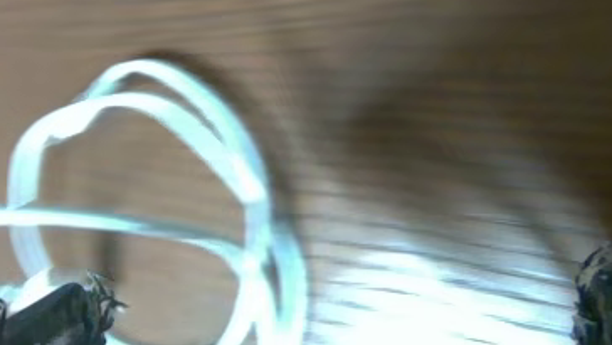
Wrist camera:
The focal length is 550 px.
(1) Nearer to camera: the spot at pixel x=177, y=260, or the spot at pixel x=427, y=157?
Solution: Should be the spot at pixel x=427, y=157.
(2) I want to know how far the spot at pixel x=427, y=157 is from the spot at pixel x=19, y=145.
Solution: approx 6.1 in
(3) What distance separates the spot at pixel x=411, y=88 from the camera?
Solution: Estimated at 4.8 in.
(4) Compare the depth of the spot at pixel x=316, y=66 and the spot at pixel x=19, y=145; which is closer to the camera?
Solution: Should be the spot at pixel x=316, y=66.
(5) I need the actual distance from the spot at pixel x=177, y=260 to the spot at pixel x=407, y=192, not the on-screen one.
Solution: My estimate is 3.0 in.
